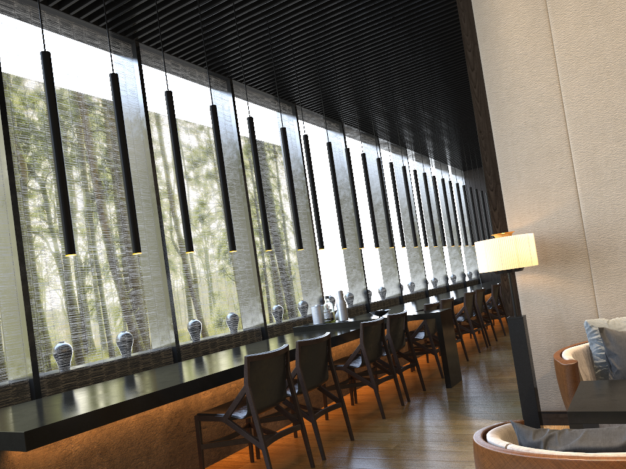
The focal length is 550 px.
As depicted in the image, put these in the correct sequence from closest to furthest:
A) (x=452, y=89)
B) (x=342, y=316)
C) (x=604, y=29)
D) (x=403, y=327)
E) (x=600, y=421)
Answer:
(x=600, y=421) < (x=604, y=29) < (x=403, y=327) < (x=342, y=316) < (x=452, y=89)

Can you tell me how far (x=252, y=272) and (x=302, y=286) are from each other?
154 cm

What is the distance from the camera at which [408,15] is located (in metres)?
6.02

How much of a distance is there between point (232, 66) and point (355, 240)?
3824mm

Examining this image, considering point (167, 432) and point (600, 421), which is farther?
point (167, 432)

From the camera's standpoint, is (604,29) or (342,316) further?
(342,316)

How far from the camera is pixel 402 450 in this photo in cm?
361

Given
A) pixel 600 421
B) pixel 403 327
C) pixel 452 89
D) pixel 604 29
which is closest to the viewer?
pixel 600 421

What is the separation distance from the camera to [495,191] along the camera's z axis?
3.94 meters

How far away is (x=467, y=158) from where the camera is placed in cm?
1422

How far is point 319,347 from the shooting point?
12.9 feet

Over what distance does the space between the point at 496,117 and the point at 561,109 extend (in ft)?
1.39

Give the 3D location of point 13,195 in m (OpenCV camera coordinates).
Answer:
(-2.34, -0.30, 4.30)

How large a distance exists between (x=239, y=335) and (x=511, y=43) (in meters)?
4.18

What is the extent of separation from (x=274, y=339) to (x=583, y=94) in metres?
3.65

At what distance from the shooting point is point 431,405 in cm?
475

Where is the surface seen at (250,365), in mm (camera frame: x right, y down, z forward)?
(-382, 801, 3295)

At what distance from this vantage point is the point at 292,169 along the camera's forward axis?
8048mm

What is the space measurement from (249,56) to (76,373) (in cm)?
396

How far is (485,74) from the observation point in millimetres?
3999

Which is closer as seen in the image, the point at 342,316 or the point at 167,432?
the point at 167,432

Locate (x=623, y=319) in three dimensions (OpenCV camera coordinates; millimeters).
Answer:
(1879, 514, 3283)

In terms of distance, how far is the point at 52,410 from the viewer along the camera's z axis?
3.01 metres
